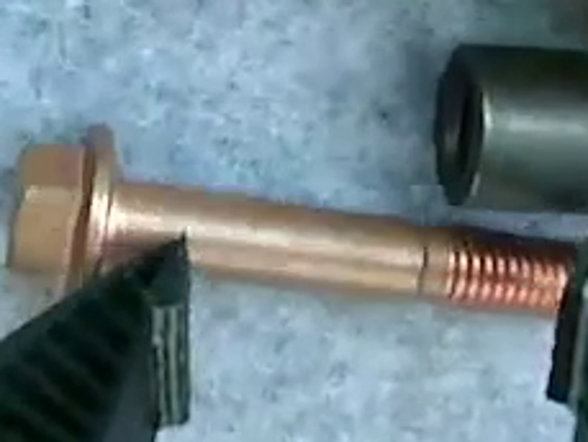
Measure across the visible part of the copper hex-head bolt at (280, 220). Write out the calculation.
Real span ≈ 5.2 cm
Endpoints: (16, 205), (487, 233)
Span in the image = √((487 − 16)² + (233 − 205)²) = 472 px
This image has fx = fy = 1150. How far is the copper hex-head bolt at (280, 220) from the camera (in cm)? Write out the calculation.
Distance from the camera = focal length × real span ÷ span in the image = 1150 × 5.2 ÷ 472 = 12.7 cm
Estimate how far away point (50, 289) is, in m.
0.13
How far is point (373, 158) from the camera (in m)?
0.13
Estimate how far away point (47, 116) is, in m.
0.13
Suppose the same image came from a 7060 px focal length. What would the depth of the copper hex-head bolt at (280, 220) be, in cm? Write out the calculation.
Distance from the camera = focal length × real span ÷ span in the image = 7060 × 5.2 ÷ 472 = 77.8 cm
